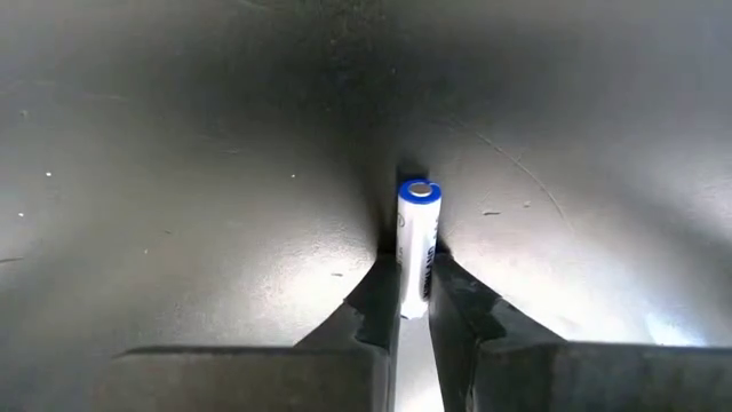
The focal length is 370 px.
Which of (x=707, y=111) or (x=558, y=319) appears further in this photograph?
(x=558, y=319)

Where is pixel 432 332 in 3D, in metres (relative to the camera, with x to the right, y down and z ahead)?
(0.017, 0.032, 0.095)

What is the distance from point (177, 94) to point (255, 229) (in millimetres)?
34

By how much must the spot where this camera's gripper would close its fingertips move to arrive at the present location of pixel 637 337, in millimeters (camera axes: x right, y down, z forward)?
(81, 25, 15)

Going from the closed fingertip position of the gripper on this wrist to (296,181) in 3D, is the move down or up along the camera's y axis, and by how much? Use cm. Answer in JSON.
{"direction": "up", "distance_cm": 2.4}

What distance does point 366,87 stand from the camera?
0.071 meters

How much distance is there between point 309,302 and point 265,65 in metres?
0.065

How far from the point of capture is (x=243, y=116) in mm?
73

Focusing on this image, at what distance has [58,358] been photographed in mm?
114

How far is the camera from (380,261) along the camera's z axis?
96mm

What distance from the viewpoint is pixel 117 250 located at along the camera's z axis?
90 millimetres

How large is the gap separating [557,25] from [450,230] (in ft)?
0.161

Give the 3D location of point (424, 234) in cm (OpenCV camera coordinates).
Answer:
(1.4, 0.6, 8.7)

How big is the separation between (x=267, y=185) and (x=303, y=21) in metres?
0.035

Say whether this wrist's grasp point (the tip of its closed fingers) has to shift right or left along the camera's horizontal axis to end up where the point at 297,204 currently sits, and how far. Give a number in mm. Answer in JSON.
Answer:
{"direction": "left", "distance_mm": 26}

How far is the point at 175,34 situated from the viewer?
0.064 meters

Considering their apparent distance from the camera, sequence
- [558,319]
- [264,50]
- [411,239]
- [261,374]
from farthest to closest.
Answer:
[558,319] → [411,239] → [264,50] → [261,374]

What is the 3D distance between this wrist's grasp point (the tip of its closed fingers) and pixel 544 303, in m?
0.045

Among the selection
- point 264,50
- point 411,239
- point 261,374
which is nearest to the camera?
point 261,374

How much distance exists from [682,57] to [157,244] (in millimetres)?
120

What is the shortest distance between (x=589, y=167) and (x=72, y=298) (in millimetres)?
135

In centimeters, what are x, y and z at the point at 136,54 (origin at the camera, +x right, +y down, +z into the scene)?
(-4.1, -2.7, 6.5)

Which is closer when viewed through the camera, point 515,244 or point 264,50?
point 264,50

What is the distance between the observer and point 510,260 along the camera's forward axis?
10.0 centimetres

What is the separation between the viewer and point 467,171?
83 millimetres

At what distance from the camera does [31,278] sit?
0.308 feet
